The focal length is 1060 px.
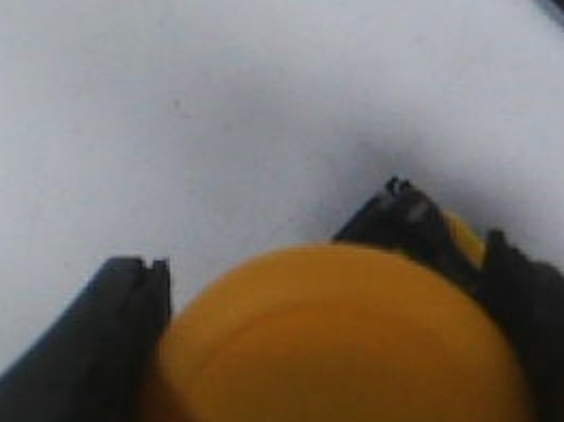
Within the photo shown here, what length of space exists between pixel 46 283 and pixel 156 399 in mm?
102

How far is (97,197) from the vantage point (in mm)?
183

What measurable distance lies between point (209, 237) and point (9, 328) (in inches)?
1.49

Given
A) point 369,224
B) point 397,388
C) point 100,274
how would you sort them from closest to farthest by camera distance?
point 397,388
point 100,274
point 369,224

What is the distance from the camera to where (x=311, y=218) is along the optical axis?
7.18 inches

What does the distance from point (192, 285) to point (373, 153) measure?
0.126 feet

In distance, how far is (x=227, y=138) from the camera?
18.1 cm

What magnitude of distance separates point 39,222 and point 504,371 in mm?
112

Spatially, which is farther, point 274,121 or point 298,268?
point 274,121

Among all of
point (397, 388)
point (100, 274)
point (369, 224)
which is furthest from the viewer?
point (369, 224)

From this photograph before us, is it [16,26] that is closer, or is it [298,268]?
[298,268]

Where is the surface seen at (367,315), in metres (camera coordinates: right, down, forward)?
(0.007, 0.009, 0.093)

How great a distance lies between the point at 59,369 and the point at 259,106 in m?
0.097

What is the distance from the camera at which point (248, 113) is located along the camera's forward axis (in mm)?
180

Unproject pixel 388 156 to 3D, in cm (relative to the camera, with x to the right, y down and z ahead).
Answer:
(1.8, -0.9, 18.0)

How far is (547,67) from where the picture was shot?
0.176 metres

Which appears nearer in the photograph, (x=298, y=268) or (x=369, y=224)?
(x=298, y=268)

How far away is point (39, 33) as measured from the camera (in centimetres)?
17.9

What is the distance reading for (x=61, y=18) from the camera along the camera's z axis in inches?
7.01

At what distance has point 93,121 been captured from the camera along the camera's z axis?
0.594 feet

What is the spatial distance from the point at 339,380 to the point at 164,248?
97 mm

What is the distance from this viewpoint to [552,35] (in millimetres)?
175

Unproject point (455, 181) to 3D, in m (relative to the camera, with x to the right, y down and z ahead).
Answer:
(0.030, -0.005, 0.180)
